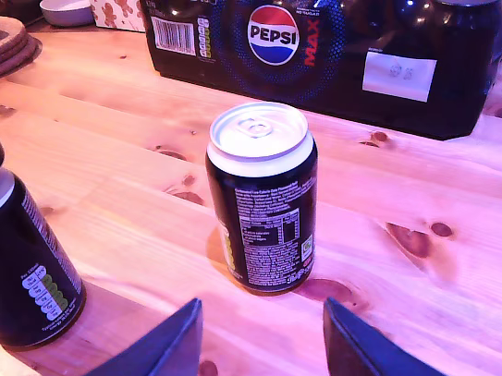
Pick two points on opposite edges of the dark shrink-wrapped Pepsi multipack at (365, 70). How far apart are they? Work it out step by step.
Physical span ≈ 38.1 cm
Edge pixels: (156, 70), (496, 70)
Span in the image = 496 - 156 = 340 px
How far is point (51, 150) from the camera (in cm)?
44.0
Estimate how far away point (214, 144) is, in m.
0.22
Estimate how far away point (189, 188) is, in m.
0.38
